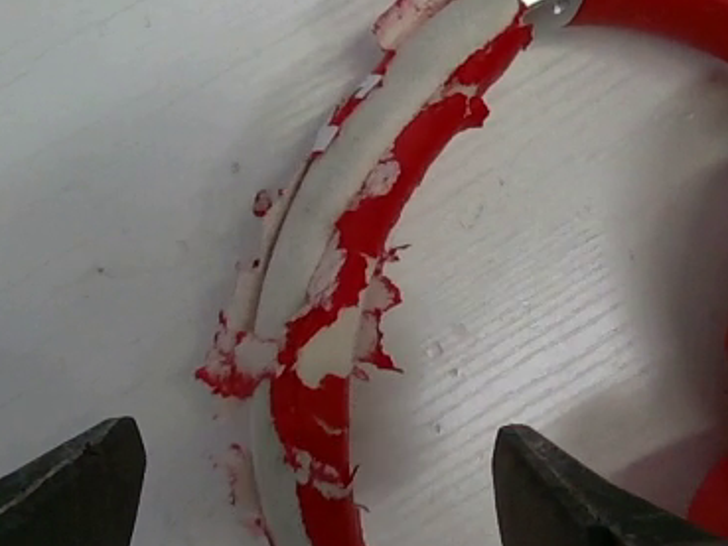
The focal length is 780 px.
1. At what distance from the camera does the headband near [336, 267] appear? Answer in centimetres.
14.6 centimetres
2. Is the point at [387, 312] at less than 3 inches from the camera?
no
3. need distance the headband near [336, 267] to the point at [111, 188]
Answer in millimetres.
57 millimetres
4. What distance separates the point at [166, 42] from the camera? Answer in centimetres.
16.7 centimetres
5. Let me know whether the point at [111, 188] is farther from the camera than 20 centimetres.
no
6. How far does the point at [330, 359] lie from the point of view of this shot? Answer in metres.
0.147 metres
